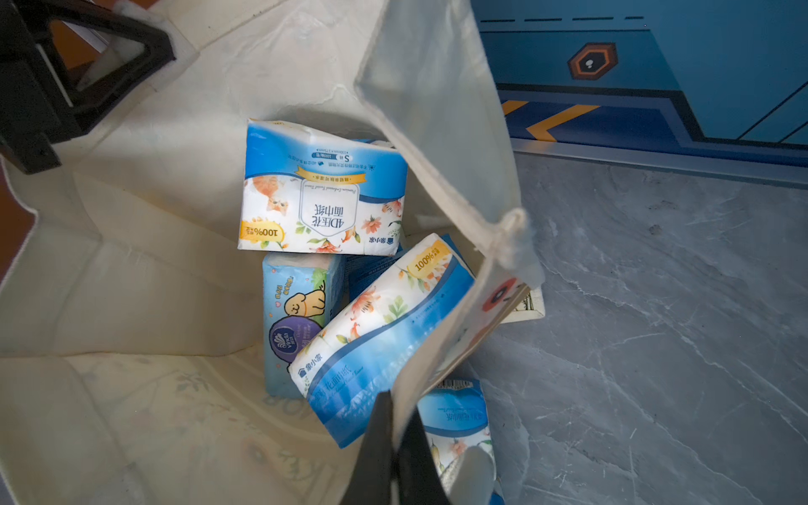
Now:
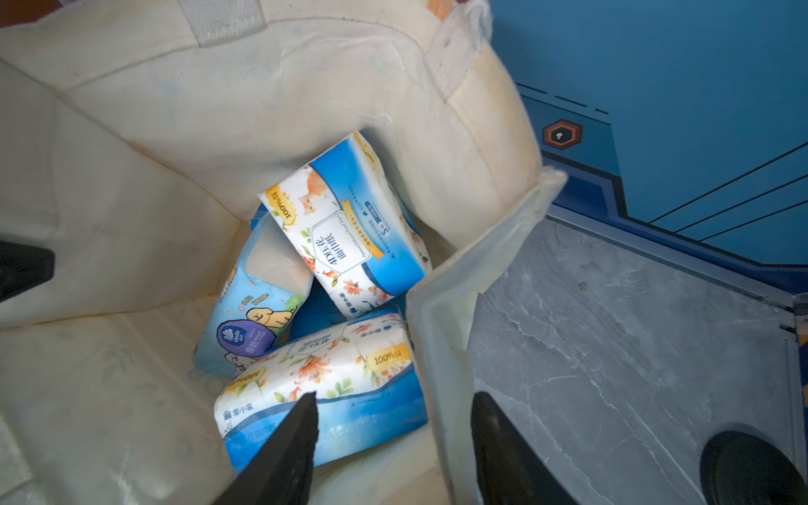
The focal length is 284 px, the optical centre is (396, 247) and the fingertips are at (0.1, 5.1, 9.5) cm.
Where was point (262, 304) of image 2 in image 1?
[292, 290]
